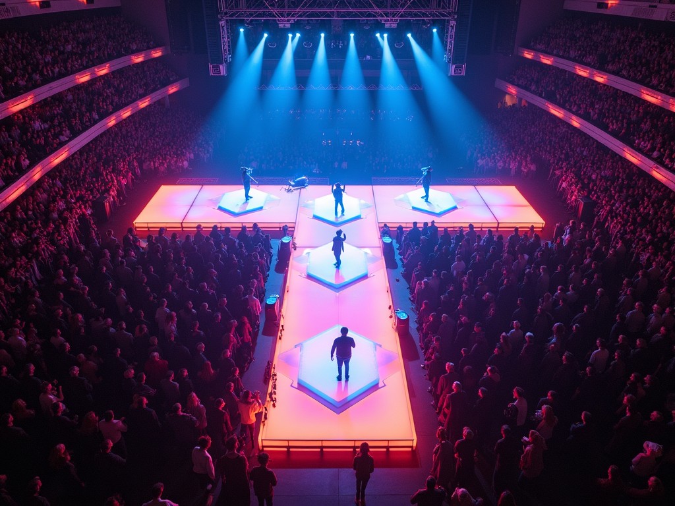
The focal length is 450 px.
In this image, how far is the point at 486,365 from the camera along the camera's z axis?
8.07 m

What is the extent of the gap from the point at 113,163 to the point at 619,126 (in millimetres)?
18831

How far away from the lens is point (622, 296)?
940cm

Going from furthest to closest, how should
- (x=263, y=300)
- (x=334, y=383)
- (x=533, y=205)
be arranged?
(x=533, y=205) → (x=263, y=300) → (x=334, y=383)

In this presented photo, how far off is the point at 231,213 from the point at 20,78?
724 centimetres

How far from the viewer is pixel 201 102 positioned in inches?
1026

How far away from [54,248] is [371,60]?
19.3 metres

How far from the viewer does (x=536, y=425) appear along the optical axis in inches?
288

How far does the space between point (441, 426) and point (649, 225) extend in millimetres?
9485

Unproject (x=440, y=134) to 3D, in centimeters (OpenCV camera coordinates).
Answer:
(574, -662, 2506)

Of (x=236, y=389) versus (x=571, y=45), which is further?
(x=571, y=45)

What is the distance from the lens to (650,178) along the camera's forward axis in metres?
14.5

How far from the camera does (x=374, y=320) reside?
1064 cm

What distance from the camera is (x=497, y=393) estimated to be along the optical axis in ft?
24.9

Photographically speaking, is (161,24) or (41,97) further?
(161,24)

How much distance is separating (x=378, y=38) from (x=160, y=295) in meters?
20.1

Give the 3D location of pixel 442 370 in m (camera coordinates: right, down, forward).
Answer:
(1.87, 2.09, 8.00)

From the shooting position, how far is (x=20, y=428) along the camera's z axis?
20.0 feet

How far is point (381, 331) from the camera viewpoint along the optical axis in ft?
33.6

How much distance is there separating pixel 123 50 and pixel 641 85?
20.0 m

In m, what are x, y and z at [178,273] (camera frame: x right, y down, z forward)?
(-3.61, 0.47, 10.21)

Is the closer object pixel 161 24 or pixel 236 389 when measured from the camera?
pixel 236 389

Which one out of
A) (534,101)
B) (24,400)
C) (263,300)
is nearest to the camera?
(24,400)
